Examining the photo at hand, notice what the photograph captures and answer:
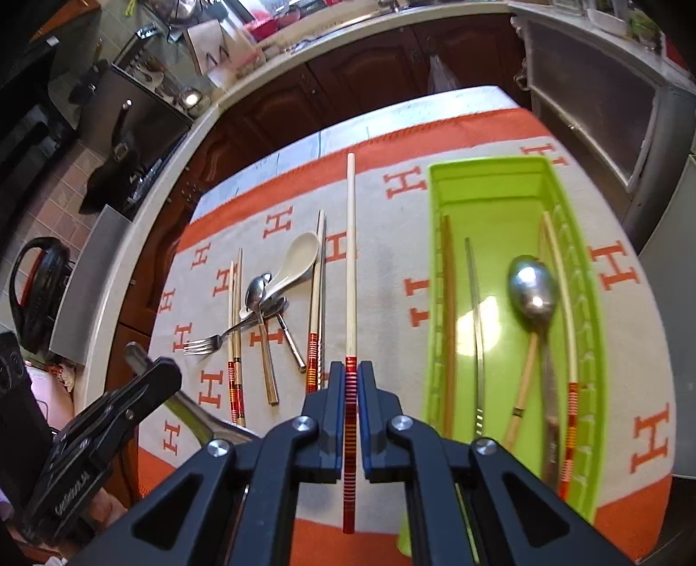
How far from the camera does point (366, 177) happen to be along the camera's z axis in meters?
0.32

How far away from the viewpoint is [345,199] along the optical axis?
320 millimetres

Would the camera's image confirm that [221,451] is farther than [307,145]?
No

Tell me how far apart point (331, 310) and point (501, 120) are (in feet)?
1.09

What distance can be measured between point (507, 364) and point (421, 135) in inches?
11.83

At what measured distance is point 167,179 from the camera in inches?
21.53

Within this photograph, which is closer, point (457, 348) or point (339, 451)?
point (339, 451)

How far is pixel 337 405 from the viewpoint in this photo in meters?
0.09

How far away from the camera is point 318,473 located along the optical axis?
0.208 ft

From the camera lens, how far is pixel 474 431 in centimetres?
15.4

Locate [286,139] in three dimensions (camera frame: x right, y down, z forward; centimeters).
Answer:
(-23.8, -55.4, 93.2)

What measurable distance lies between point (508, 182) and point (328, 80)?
2.668 ft

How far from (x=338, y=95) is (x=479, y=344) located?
92.7 cm

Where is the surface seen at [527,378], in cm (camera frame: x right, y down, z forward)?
(12.6, 6.5, 15.2)

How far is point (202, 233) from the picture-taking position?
458 mm

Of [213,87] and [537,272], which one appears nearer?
[537,272]

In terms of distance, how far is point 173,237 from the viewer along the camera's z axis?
57.1 centimetres

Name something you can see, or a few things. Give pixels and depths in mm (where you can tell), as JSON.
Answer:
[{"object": "tray", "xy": [488, 177], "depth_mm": 215}, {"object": "chopstick", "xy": [350, 258]}]
